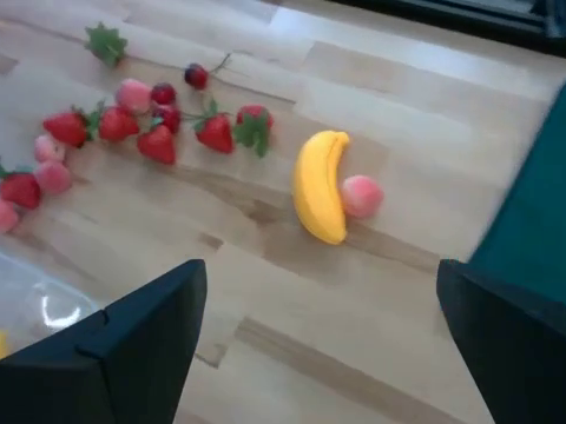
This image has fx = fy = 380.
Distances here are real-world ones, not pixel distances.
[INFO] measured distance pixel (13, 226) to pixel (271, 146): 244 millimetres
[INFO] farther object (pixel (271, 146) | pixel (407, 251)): Pixel (271, 146)
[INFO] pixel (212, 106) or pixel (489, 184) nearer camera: Pixel (489, 184)
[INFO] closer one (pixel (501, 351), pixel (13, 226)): Pixel (501, 351)
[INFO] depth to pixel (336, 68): 361 millimetres
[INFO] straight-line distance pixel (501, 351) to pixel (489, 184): 251 millimetres
